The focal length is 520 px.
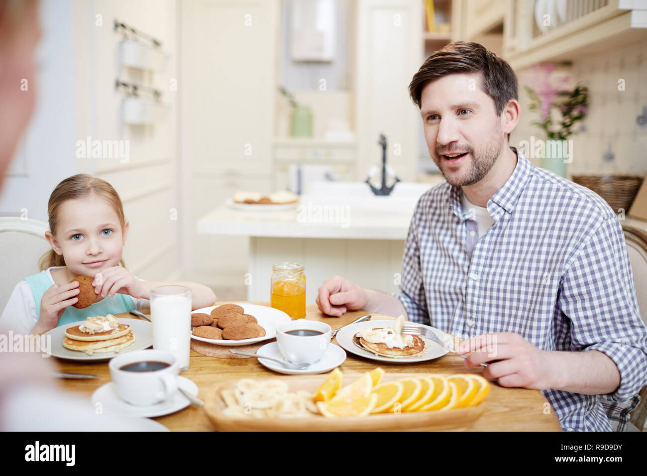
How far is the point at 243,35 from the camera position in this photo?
4.44m

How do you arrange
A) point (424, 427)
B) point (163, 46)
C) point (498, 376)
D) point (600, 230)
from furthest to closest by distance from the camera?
point (163, 46)
point (600, 230)
point (498, 376)
point (424, 427)

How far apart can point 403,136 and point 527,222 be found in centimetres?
347

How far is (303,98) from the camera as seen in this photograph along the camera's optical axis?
5047 mm

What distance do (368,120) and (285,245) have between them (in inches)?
105

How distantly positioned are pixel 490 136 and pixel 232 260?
12.2 feet

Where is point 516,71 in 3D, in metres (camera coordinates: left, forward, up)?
(-1.16, 3.14, 1.00)

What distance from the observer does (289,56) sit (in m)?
4.98

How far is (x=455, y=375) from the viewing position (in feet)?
2.54

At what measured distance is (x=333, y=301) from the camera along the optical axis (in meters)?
1.22

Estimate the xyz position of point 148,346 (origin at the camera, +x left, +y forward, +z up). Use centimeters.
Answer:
(32, 95, -20)

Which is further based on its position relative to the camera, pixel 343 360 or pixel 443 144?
pixel 443 144

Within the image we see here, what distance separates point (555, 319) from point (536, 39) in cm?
196

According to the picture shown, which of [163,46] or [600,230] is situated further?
[163,46]

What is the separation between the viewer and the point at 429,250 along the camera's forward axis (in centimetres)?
140

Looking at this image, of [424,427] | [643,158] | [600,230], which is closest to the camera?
[424,427]

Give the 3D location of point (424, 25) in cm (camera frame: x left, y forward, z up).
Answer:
(-91, 467, 190)

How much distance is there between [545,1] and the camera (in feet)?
8.08

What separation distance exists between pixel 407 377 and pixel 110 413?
0.41 meters

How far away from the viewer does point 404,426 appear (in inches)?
24.9

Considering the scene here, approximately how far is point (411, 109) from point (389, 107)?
0.19 m

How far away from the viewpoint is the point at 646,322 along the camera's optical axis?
122 cm

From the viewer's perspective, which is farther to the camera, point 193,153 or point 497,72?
point 193,153
